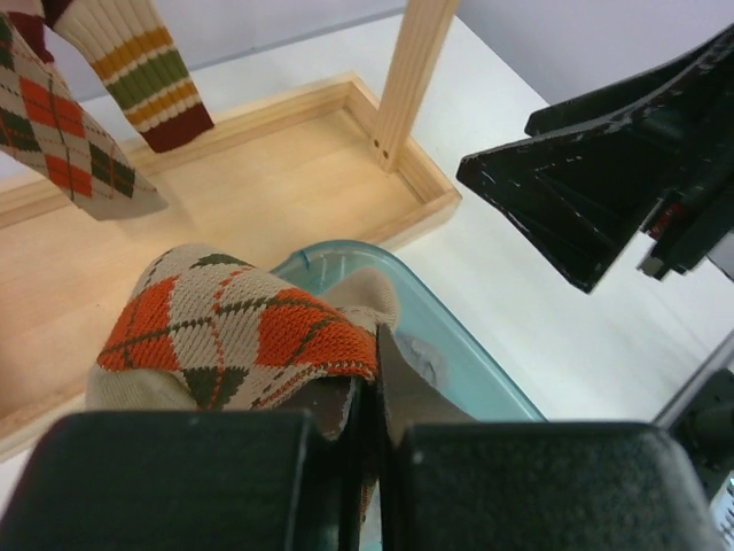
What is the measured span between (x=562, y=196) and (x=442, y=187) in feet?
1.22

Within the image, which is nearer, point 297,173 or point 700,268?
point 297,173

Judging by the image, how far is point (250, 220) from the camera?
1.689ft

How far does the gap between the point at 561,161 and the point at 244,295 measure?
128 millimetres

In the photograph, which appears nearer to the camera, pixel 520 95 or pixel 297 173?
pixel 297 173

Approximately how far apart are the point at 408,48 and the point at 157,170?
0.31 metres

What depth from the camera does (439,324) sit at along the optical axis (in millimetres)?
422

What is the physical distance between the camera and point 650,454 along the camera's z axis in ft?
0.11

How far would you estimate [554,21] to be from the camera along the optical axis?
71.7 centimetres

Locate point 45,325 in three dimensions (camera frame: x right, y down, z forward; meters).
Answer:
(-0.309, 0.045, 0.419)

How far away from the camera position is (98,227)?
47.4 centimetres

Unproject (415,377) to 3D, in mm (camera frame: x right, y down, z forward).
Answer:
(10, 23, 103)

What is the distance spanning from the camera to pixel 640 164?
0.497 feet

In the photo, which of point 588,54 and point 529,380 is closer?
point 529,380

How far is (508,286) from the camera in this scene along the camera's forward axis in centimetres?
55.2

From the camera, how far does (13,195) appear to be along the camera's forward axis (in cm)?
43.2

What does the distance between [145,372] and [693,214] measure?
185mm

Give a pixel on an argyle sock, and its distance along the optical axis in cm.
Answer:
[229,328], 11.4 cm
